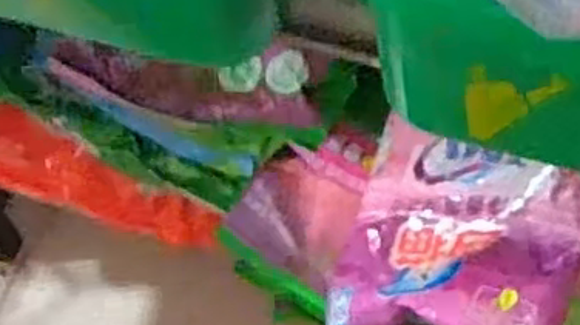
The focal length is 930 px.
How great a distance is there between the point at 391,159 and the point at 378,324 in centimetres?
11.1

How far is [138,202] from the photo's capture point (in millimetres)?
782

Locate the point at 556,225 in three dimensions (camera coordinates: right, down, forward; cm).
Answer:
(15.4, 3.7, 53.2)

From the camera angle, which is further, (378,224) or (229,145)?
(229,145)

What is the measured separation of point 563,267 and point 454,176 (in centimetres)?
10.1

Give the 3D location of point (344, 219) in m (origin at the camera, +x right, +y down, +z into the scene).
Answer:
(0.038, 0.039, 0.645)

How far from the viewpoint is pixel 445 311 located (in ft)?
1.731

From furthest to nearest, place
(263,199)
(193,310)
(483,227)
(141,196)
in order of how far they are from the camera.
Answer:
(193,310)
(141,196)
(263,199)
(483,227)

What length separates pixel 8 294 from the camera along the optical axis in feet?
3.227

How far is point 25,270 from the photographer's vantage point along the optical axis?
3.264ft

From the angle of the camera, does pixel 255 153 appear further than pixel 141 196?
No

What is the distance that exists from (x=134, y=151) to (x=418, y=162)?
235 mm

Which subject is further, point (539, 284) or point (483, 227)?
point (483, 227)

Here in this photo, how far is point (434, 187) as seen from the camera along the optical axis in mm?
597

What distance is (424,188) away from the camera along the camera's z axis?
59.9 centimetres

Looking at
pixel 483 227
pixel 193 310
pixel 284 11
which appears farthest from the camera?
pixel 193 310

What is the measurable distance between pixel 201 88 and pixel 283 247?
127mm

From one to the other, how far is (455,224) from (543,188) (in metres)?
0.061

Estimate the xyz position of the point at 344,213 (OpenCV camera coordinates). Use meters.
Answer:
(0.038, 0.035, 0.646)

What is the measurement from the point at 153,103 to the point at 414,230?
0.189 metres

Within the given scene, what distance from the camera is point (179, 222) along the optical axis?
0.789 meters

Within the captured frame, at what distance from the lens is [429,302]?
53.2 cm

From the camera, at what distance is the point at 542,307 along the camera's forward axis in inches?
20.29
